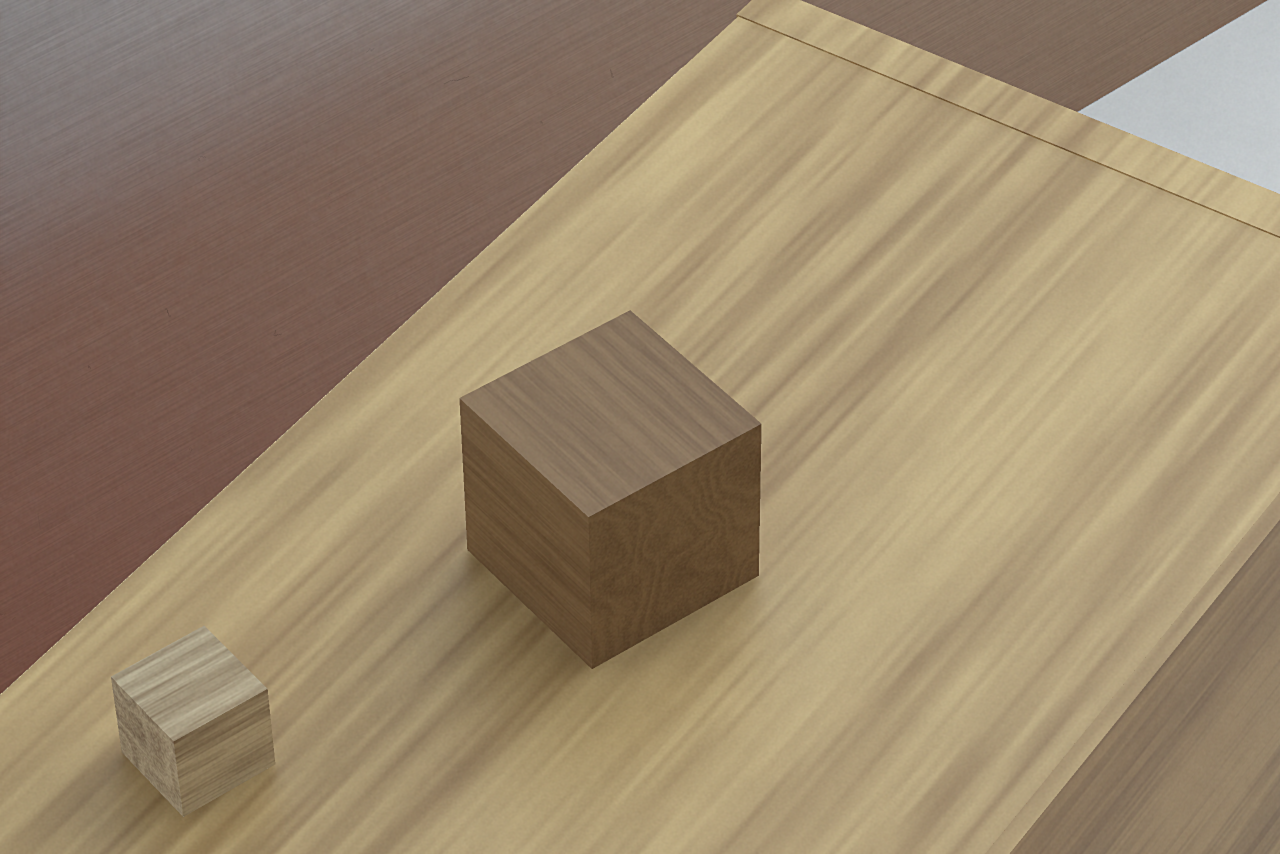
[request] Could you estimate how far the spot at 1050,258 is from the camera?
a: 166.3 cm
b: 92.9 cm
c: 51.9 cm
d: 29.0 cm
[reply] b: 92.9 cm
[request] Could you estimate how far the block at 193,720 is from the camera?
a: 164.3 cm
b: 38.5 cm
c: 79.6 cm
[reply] c: 79.6 cm
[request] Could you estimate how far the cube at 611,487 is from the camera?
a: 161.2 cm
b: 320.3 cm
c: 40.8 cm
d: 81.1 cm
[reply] d: 81.1 cm
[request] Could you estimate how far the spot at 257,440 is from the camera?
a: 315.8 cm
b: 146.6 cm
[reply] b: 146.6 cm
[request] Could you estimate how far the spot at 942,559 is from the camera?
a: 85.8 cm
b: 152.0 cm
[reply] a: 85.8 cm
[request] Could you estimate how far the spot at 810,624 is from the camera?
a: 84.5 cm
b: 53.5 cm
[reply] a: 84.5 cm
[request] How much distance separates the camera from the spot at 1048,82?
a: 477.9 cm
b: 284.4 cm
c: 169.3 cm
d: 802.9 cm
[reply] c: 169.3 cm
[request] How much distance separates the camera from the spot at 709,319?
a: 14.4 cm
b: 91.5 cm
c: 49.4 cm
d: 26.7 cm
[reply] b: 91.5 cm
